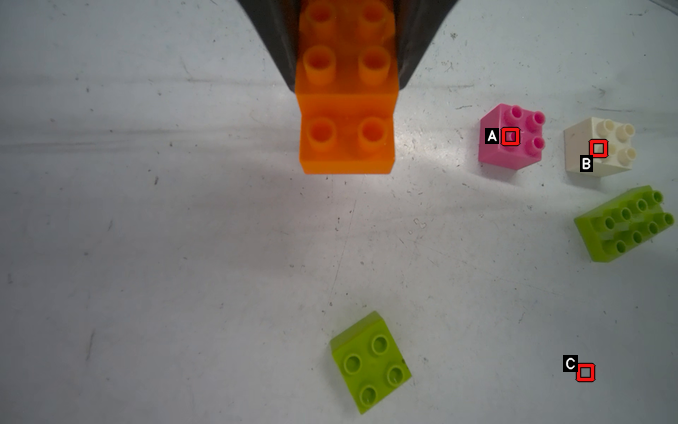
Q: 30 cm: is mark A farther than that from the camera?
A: Nope.
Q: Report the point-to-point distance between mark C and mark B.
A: 14 cm.
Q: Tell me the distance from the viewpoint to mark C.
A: 16 cm.
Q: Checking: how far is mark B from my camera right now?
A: 16 cm.
